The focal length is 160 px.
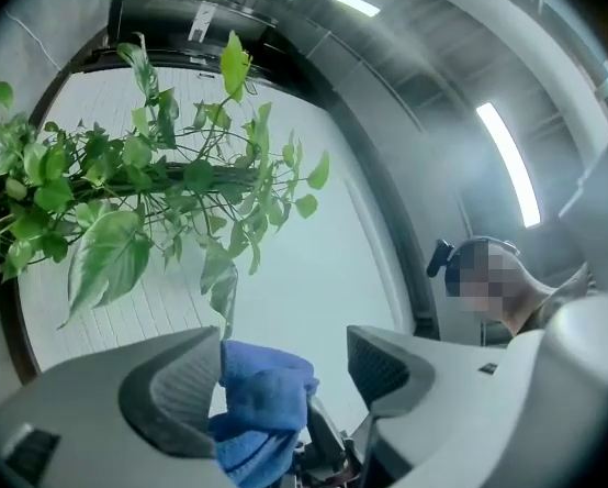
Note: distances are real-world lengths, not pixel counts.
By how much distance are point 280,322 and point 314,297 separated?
29.9 cm

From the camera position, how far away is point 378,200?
2216mm

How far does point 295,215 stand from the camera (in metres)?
1.189

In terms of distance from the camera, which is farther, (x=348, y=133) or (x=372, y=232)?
(x=348, y=133)

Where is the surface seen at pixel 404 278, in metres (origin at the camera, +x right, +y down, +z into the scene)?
(1.381, 0.465, 2.093)

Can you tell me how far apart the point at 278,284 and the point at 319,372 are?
658 millimetres

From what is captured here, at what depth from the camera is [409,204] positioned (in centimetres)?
171.9

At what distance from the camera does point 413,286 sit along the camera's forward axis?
2.069 meters

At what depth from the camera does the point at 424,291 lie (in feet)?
6.454

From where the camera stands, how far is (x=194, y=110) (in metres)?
0.890

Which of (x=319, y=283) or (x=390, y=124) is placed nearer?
(x=319, y=283)

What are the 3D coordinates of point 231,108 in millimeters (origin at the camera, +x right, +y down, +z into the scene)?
(-606, -1192, 1126)

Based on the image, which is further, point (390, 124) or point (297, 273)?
point (390, 124)

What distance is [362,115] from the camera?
5.895ft

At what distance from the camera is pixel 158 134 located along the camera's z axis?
0.340m

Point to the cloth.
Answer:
[262,401]

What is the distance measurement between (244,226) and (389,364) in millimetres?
539

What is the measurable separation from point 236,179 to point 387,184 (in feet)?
7.025
